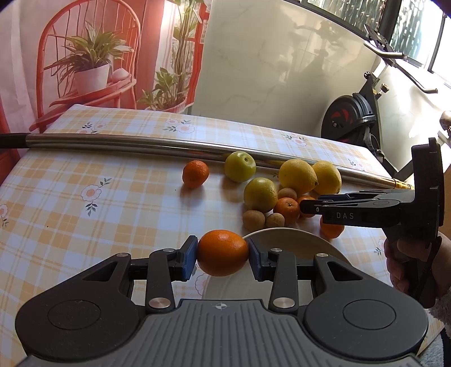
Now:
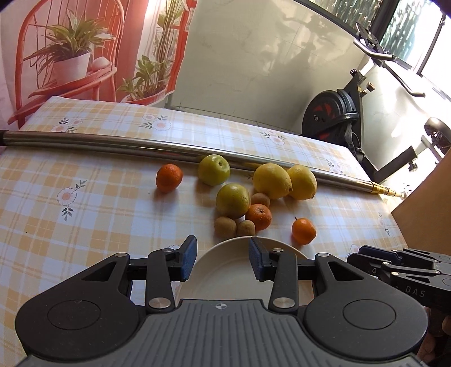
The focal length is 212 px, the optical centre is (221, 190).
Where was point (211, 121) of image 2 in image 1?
[233, 125]
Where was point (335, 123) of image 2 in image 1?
[353, 128]
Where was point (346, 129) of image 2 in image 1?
[364, 133]
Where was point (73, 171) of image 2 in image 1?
[98, 170]
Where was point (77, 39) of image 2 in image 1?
[97, 50]
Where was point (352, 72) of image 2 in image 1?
[366, 75]
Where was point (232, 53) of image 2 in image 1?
[248, 63]
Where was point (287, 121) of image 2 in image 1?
[306, 130]
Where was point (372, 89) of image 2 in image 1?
[386, 90]
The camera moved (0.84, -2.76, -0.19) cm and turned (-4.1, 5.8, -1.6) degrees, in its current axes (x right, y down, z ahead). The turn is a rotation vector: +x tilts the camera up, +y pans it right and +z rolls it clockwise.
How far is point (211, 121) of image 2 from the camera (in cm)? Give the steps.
Match in image 1: (233, 125)
Lens distortion: small
Corrected for the turn = (233, 125) rotated by (4.1, -5.8, 1.6) degrees = (214, 108)
Parallax in y = 108 − 121 = -13 px
Pixels from centre = 108 − 190 = -82 px
Depth = (focal length × move down − pixels from centre × move ahead) ÷ parallax = (212 × (-2.76) − (-82) × (-0.19)) ÷ (-13) = (-585.12 − 15.58) ÷ (-13) = -600.7 ÷ (-13) = 46.2 cm
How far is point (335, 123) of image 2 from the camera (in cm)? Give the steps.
Match in image 1: (353, 128)
Lens distortion: too large to triangulate
Depth by eye ≈ 108.1 cm
